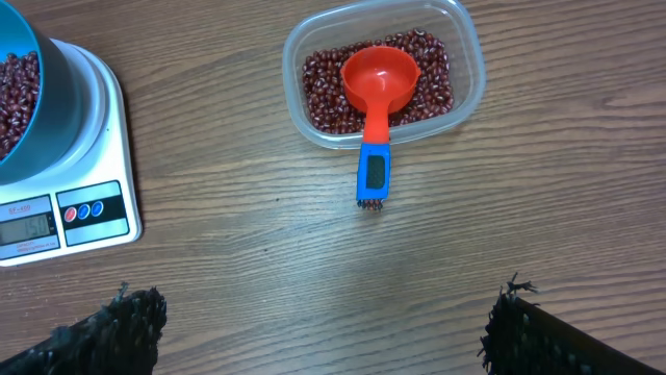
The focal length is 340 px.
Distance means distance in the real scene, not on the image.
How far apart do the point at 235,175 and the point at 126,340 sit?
0.277m

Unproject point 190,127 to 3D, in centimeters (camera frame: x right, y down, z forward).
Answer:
(-14.7, -6.1, 35.5)

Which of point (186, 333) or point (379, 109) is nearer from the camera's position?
point (379, 109)

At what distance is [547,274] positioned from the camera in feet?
1.029

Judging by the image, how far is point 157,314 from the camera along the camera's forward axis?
9.2 centimetres

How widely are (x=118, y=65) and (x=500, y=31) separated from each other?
40.9 centimetres

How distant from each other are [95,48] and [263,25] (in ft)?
0.630

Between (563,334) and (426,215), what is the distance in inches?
10.33

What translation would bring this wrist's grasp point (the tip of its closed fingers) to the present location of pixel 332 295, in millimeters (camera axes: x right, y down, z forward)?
(2, 70, 231)

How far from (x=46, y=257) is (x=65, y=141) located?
12.6 centimetres

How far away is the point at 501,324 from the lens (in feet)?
0.299

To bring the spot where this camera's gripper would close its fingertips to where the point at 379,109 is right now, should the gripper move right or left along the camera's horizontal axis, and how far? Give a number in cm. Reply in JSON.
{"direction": "right", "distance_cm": 3.9}

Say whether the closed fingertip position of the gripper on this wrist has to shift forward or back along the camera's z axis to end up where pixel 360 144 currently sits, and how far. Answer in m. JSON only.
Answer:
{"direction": "forward", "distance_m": 0.177}

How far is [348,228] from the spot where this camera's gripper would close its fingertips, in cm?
23.7

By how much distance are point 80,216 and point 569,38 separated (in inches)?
20.53

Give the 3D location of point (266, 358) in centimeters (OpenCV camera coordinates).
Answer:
(-6.1, 16.6, 32.3)

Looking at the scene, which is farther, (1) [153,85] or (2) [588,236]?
(1) [153,85]

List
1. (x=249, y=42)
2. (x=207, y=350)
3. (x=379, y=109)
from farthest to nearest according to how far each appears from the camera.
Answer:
1. (x=249, y=42)
2. (x=207, y=350)
3. (x=379, y=109)

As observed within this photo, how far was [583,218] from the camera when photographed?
0.317m

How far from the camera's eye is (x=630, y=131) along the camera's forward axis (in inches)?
12.70

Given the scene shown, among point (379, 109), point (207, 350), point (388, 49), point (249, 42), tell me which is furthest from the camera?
point (249, 42)

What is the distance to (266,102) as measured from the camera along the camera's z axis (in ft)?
1.155

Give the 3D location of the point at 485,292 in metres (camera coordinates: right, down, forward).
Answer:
(0.146, 0.100, 0.316)

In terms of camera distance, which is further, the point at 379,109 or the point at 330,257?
the point at 330,257

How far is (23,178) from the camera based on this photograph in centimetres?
29.6

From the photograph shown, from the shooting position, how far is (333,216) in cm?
33.4

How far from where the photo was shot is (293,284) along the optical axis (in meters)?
0.329
